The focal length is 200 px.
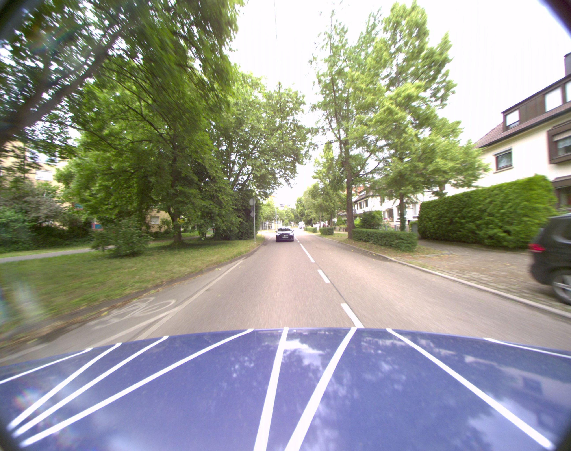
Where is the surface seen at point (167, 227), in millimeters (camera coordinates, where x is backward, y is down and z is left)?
(-36952, 32, 21847)

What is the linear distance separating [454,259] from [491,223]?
300 centimetres

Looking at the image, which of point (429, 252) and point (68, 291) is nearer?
point (68, 291)

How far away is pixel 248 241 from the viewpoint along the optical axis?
18.6m

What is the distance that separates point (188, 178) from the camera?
1233 cm

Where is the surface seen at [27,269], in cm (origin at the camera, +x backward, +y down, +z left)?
(-766, 159, 988)

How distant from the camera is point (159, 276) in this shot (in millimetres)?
6321

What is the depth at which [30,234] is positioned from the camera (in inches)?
603

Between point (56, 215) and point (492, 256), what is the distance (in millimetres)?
27146

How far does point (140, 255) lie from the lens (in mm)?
9434

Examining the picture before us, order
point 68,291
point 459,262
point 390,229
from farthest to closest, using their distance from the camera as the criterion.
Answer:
point 390,229 > point 459,262 > point 68,291

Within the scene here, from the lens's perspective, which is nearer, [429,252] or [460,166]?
[460,166]

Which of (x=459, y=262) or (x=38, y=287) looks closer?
(x=38, y=287)

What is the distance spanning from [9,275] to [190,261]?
17.6 feet

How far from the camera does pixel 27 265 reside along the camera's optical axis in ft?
27.2

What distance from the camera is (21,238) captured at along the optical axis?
48.6 ft

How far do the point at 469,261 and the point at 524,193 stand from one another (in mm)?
3579

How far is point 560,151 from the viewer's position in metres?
10.7

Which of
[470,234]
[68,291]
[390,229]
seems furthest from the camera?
[390,229]

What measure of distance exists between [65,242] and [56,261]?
13.1 metres

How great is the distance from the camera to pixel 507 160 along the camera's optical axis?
13559 mm

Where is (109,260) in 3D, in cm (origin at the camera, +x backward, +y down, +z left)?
(-896, 145, 790)

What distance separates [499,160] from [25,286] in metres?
24.3
